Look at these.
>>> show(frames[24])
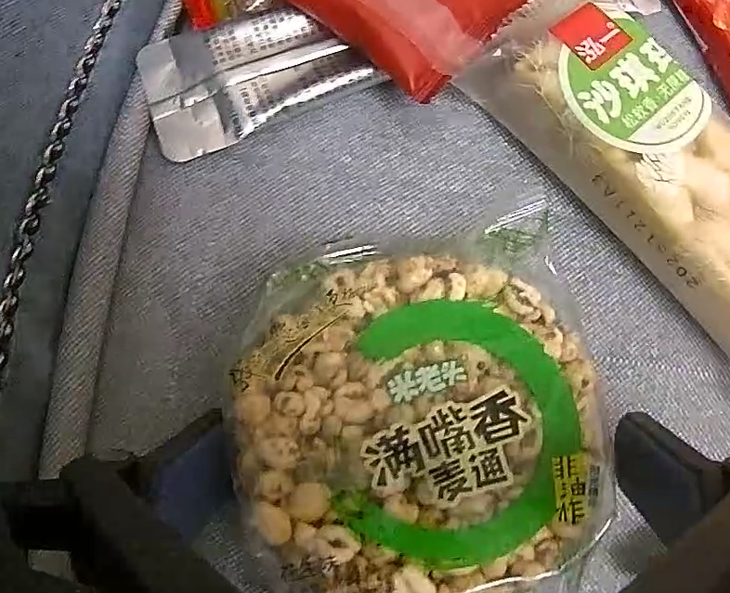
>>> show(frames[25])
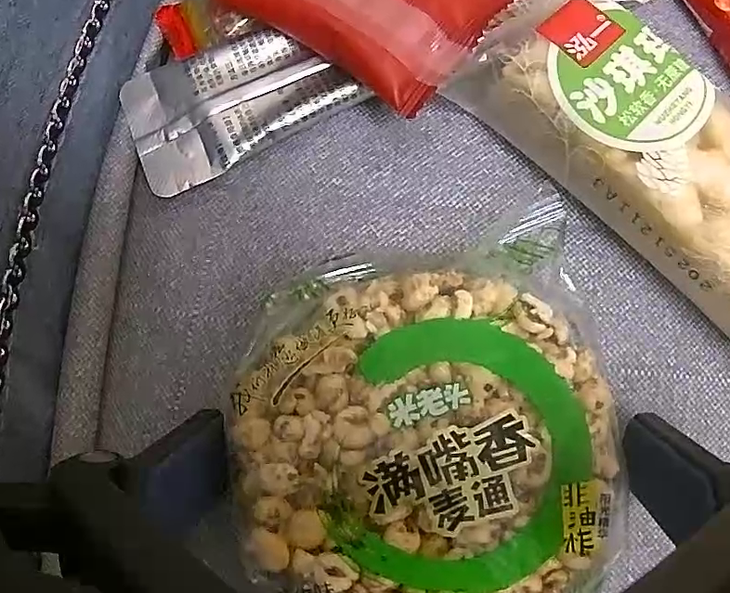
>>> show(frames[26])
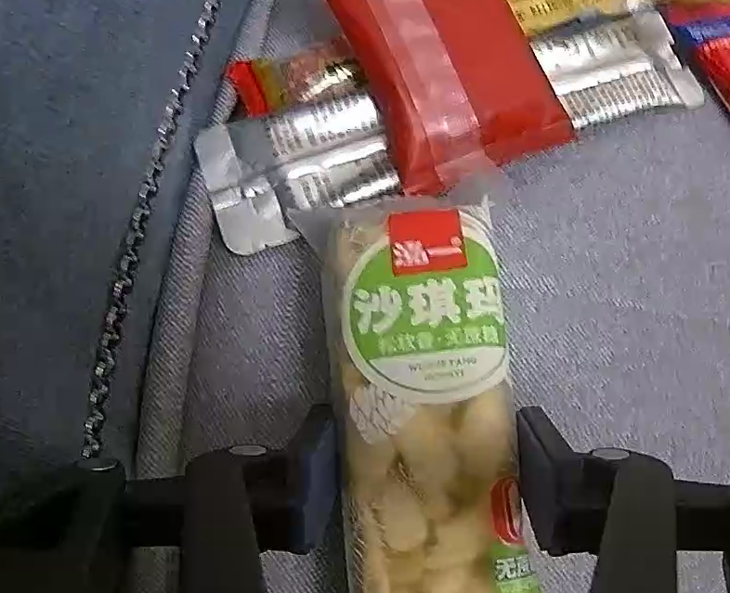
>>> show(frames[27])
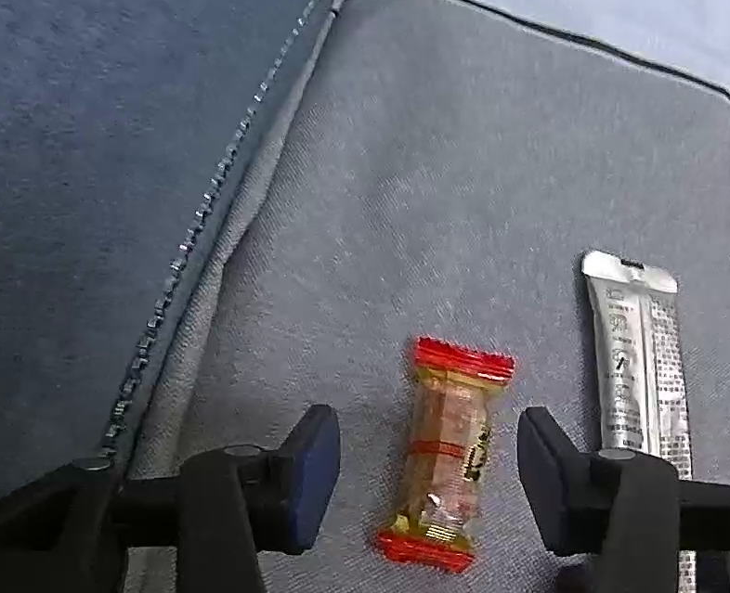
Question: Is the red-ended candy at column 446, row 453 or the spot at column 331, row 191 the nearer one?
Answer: The red-ended candy at column 446, row 453.

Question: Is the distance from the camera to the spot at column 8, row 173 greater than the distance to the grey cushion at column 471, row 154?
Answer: No.

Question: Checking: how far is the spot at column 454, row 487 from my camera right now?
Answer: 18.7 cm.

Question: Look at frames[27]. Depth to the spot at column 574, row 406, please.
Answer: 21.6 cm.

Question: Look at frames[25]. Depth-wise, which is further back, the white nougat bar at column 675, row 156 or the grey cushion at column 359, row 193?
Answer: The grey cushion.

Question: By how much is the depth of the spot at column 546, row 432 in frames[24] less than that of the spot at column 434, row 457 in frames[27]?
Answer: 6.2 cm.

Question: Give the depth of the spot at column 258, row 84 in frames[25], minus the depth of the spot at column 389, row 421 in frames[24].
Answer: 5.3 cm.

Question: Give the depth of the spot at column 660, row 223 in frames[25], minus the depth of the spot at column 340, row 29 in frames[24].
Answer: -2.8 cm.

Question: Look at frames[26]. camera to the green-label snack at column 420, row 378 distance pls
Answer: 13.7 cm.

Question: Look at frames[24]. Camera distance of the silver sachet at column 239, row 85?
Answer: 18.1 cm.

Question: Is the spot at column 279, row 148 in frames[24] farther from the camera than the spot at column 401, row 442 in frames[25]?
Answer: Yes.

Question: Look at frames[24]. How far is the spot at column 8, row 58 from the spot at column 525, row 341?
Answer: 11.6 cm.

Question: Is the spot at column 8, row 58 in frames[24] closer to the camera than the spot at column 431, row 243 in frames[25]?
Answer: Yes.

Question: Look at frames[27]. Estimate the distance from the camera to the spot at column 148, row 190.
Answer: 13.6 cm.

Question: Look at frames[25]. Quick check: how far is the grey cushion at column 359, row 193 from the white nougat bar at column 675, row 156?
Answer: 7.9 cm.

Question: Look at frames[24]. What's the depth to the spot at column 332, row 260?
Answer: 17.5 cm.

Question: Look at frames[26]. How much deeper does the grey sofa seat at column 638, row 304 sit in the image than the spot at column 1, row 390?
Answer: 8.7 cm.

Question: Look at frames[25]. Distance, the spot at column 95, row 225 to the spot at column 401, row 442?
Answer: 10.3 cm.

